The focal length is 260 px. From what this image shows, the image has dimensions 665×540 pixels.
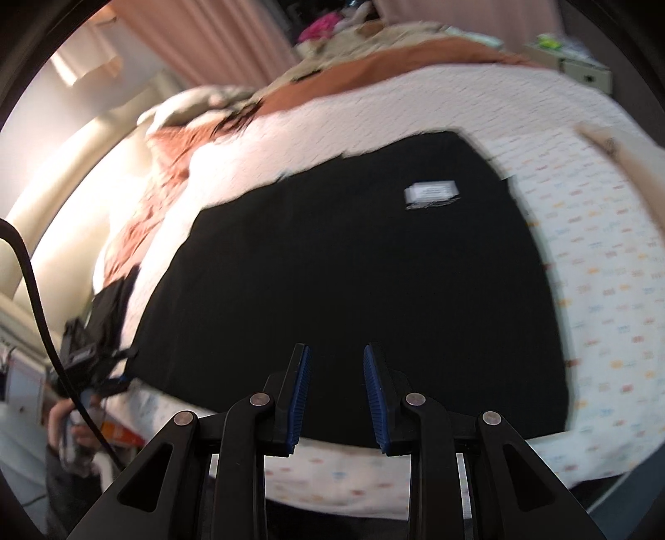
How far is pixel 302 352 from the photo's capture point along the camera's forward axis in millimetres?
108

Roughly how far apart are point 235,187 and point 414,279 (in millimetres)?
483

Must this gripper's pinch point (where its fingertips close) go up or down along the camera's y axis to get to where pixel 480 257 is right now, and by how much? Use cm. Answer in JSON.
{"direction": "up", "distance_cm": 6.0}

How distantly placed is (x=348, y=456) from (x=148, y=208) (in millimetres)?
1096

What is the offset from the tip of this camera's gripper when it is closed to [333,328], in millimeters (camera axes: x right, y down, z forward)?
(-2, -4, 71)

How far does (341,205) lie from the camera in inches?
11.44

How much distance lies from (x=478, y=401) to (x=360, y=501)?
0.111m

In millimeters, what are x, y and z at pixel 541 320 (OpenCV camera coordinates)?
(141, 22, 132)

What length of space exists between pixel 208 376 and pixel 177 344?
0.289ft

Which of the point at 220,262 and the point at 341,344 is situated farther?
the point at 220,262

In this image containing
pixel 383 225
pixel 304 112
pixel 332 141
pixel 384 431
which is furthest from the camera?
pixel 304 112

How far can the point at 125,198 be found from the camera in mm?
861

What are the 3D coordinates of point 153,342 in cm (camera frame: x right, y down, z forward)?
(-26.6, 8.1, 30.3)

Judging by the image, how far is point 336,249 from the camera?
9.86 inches

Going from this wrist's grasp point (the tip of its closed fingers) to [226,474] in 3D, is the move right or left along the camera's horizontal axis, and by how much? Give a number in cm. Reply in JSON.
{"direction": "left", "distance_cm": 2.7}

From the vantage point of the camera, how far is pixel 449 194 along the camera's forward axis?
22.8cm

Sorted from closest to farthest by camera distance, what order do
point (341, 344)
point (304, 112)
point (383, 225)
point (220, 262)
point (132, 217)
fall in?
point (341, 344) < point (383, 225) < point (220, 262) < point (304, 112) < point (132, 217)

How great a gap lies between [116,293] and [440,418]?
0.742 metres

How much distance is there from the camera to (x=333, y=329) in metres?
0.201

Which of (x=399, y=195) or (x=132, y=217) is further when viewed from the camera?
(x=132, y=217)

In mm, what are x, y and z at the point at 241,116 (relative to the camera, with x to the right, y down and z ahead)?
(-334, -611, 727)

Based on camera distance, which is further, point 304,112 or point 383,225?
point 304,112

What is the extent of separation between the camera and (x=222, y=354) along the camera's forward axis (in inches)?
9.18

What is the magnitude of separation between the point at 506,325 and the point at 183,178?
3.517 feet

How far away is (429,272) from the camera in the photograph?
0.193 meters

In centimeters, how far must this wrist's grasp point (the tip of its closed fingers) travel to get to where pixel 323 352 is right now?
6.5

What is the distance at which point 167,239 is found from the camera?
564mm
